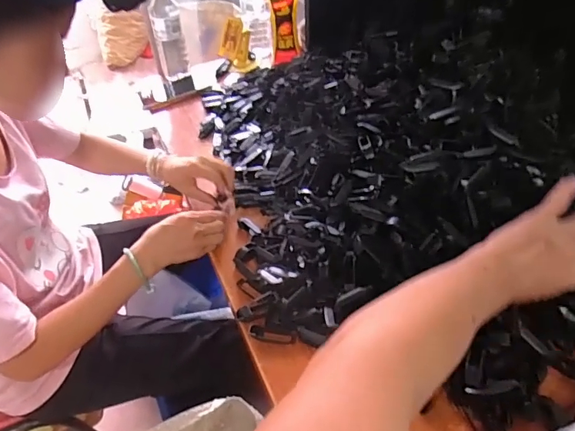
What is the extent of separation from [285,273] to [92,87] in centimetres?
232.9

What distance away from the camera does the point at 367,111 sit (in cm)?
69.3

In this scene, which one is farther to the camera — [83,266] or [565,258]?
[83,266]

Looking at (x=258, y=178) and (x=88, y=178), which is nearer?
(x=258, y=178)

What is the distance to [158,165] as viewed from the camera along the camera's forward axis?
75.3cm

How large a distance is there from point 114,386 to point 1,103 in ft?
1.49

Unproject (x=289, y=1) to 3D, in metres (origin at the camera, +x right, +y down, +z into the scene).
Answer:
(0.004, -0.471, 1.020)

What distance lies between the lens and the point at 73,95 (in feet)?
7.84

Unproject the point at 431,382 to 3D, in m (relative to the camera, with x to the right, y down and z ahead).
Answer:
(0.088, 0.103, 0.290)

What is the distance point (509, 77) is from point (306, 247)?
396 millimetres

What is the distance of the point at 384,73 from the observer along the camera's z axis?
0.76 meters

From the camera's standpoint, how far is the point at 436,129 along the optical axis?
2.033ft

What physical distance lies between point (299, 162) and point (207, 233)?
18.8cm

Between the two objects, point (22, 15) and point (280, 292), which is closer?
point (22, 15)

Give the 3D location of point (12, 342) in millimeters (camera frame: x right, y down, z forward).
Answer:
(-327, 151, 534)

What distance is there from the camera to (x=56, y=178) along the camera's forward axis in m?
1.87

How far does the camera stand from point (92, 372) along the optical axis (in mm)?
693

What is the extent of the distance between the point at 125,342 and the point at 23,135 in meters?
0.35

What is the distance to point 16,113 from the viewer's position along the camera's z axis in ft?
1.71

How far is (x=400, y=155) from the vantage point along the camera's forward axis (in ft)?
2.04

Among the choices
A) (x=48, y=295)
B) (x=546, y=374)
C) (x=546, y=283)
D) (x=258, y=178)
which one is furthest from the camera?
(x=258, y=178)

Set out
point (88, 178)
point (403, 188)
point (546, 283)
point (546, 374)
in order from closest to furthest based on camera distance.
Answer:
point (546, 283)
point (546, 374)
point (403, 188)
point (88, 178)

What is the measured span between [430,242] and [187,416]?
330 mm
